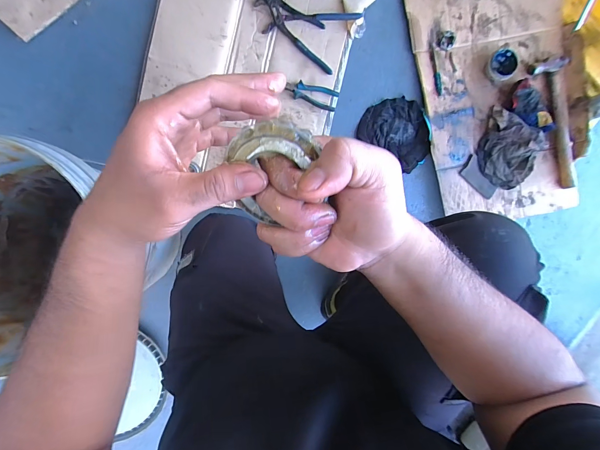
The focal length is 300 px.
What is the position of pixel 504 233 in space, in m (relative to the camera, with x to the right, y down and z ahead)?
(0.220, 0.010, 0.327)

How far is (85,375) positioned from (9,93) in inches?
33.19

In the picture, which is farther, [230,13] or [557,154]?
[557,154]

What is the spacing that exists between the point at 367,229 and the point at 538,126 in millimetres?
886

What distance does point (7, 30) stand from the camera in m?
0.704

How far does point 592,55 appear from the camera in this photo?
91.6cm

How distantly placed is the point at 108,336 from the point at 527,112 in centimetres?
103.2

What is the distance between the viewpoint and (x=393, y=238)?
200mm

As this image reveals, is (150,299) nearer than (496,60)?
Yes

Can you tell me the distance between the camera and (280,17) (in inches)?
29.88

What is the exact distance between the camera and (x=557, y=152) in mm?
866

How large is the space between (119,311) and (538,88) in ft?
3.539

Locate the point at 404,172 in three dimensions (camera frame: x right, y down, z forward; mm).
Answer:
(281, -138, 815)

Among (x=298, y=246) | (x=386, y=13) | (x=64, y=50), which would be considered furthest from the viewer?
(x=386, y=13)

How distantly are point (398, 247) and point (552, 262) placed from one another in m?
1.049

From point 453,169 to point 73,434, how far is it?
0.878 meters

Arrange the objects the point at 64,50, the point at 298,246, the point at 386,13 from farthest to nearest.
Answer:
the point at 386,13 → the point at 64,50 → the point at 298,246

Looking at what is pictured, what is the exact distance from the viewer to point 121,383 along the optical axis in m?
0.277

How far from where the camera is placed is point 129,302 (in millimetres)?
245

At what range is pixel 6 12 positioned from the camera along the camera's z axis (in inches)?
27.30

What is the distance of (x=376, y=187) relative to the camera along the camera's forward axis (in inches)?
6.77

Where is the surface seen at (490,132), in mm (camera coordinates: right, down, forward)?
(511, -247, 827)

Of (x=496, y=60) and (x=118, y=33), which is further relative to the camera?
(x=496, y=60)
